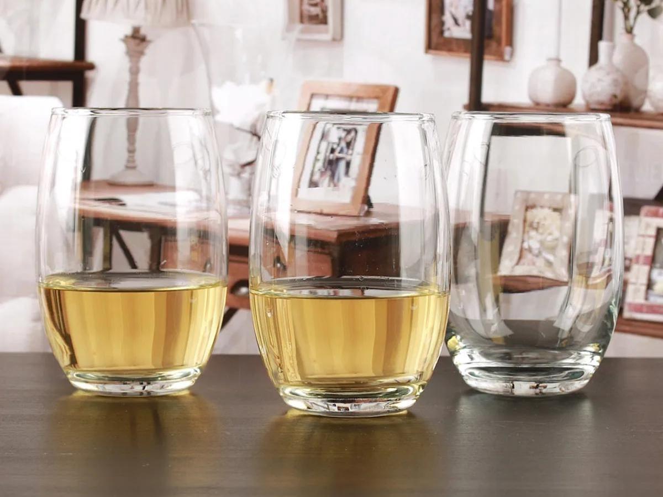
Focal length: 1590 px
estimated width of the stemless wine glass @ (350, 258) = 77 millimeters
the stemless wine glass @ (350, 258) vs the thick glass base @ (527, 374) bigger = the stemless wine glass
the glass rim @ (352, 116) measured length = 64 millimeters
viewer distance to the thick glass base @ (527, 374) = 678 millimeters
